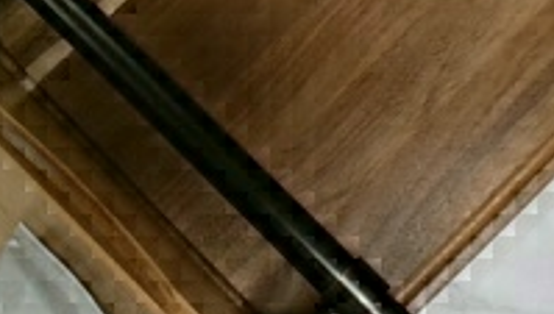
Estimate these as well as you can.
Can you see a black bar handle? Answer: Yes.
